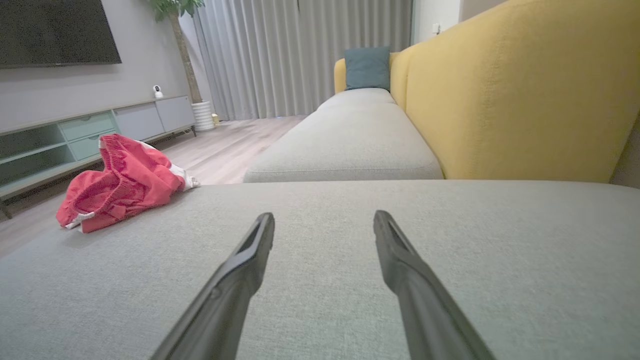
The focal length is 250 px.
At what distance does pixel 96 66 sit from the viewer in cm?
219.0

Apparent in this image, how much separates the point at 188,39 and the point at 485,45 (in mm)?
4146

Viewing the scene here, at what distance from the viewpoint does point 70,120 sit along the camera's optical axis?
1.736 m

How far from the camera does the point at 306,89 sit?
3609mm

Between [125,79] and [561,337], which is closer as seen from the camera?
[561,337]

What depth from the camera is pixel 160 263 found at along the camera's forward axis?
0.290 meters

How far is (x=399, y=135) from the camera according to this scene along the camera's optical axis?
2.541ft

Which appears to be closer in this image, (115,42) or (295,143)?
(295,143)

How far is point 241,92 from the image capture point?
149.37 inches

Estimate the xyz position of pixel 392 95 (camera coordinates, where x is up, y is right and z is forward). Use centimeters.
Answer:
(92.1, 63.6, 215.6)

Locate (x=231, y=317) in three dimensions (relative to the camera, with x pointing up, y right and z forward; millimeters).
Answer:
(-32, -24, 67)

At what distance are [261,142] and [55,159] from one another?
1572 millimetres

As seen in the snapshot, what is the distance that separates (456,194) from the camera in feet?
1.192

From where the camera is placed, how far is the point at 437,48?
80.4 cm

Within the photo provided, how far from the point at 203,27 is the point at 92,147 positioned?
2.606 meters

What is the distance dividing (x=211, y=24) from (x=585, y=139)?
14.268 feet

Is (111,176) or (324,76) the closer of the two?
(111,176)

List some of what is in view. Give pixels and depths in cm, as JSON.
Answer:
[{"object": "low cabinet", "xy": [90, 134], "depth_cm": 187.9}, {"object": "garment", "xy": [117, 182], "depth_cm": 40.9}]
